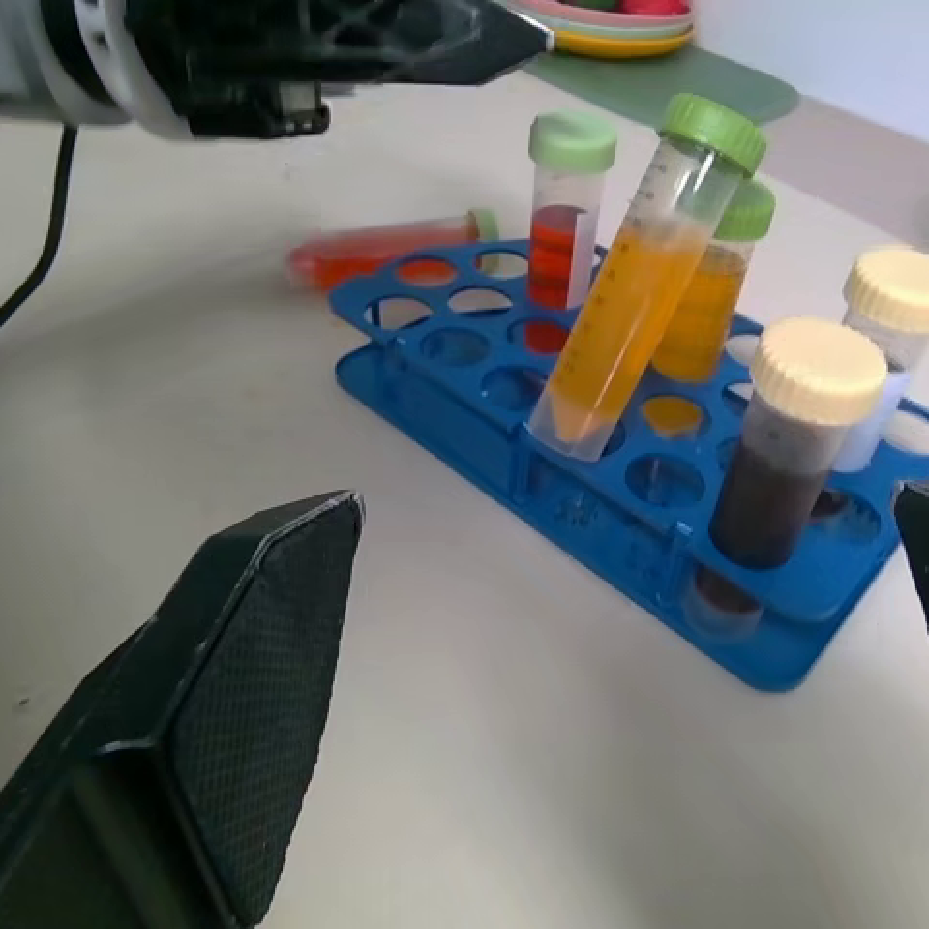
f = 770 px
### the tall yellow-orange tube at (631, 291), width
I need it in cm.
2.7 centimeters

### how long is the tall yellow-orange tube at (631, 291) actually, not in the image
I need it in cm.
12.0 centimeters

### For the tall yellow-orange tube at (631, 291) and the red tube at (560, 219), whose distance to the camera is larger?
the red tube

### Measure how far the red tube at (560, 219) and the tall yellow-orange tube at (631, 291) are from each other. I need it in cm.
8.2 centimeters

